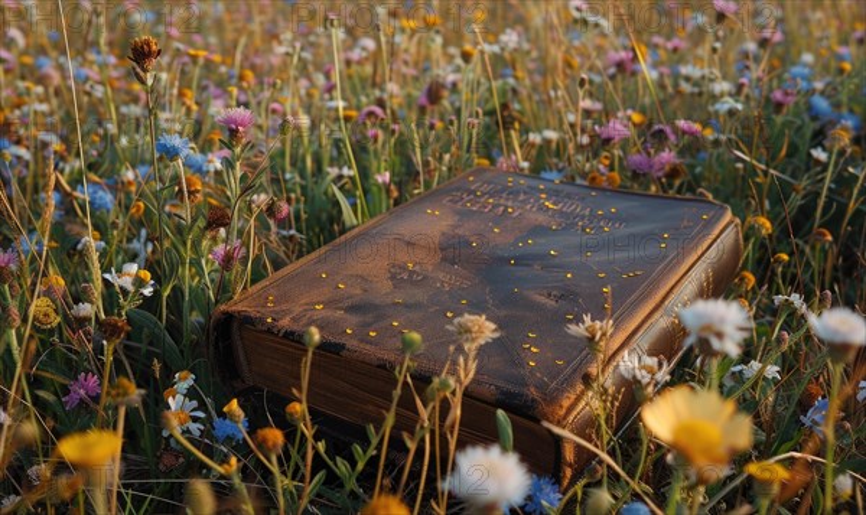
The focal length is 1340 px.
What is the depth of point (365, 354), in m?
0.61
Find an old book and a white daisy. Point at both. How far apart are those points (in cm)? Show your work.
Old book: at (494, 277), depth ≈ 69.3 cm
White daisy: at (488, 478), depth ≈ 46.9 cm
Difference in the image plane ≈ 6.8 cm
Depth difference = 69.3 - 46.9 = 22.4 cm
Distance = sqrt(difference in the image plane^2 + depth difference^2) = sqrt(6.8^2 + 22.4^2) = 23.4 cm
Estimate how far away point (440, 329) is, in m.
0.63
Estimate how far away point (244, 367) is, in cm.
65.6
